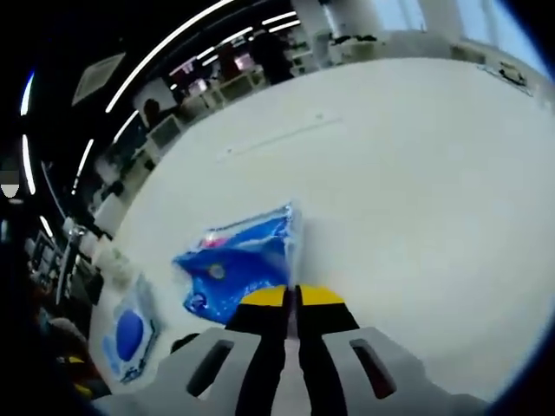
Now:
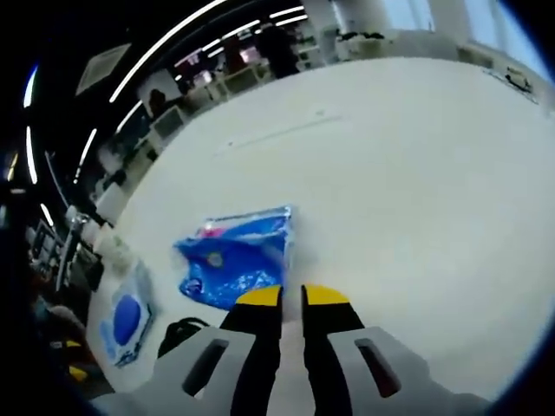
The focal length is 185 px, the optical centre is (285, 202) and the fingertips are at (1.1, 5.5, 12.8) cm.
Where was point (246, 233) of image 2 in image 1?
[246, 240]
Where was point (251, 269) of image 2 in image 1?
[253, 278]
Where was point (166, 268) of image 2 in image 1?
[168, 281]
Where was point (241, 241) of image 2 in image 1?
[240, 249]
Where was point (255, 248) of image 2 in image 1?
[255, 255]
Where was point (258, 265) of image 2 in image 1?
[261, 274]
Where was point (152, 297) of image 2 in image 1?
[154, 312]
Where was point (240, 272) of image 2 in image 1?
[243, 283]
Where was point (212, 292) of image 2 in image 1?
[216, 307]
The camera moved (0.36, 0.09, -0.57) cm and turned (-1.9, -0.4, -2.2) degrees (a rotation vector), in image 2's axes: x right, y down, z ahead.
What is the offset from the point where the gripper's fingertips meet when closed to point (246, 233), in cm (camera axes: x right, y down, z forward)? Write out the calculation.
In image 1: (246, 240)
Lens distortion: small
With the camera's turn undone = (246, 240) rotated by (1.9, 0.4, 2.2) degrees = (246, 232)
Shift in y = 232 - 233 = -1 px, too small to triangulate
Depth ~ 15.9 cm
Right of the camera ~ -3.5 cm
Down from the camera ~ 2.7 cm
From the fingertips = (right, down, depth) - fingertips = (-3.5, 2.7, 15.9) - (1.1, 5.5, 12.8) = (-4.6, -2.8, 3.1) cm
Would the fingertips close on that exact spot? no
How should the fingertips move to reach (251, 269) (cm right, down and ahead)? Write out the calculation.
In image 1: (253, 278)
Lens distortion: small
With the camera's turn undone = (253, 278) rotated by (1.9, 0.4, 2.2) degrees = (252, 270)
Shift in x = 252 - 251 = 1 px, too small to triangulate
Depth ~ 14.9 cm
Right of the camera ~ -3.0 cm
Down from the camera ~ 5.7 cm
From the fingertips = (right, down, depth) - fingertips = (-3.0, 5.7, 14.9) - (1.1, 5.5, 12.8) = (-4.1, 0.2, 2.1) cm
Would the fingertips close on that exact spot? no
